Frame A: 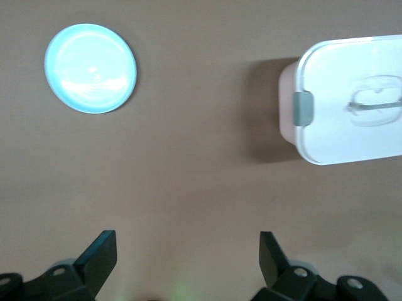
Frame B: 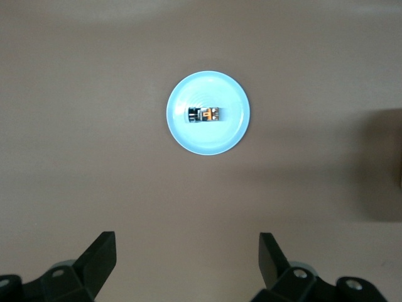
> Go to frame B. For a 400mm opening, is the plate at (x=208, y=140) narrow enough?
yes
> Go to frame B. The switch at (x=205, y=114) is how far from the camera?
Estimated at 532mm.
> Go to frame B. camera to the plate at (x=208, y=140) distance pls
Around 565mm.
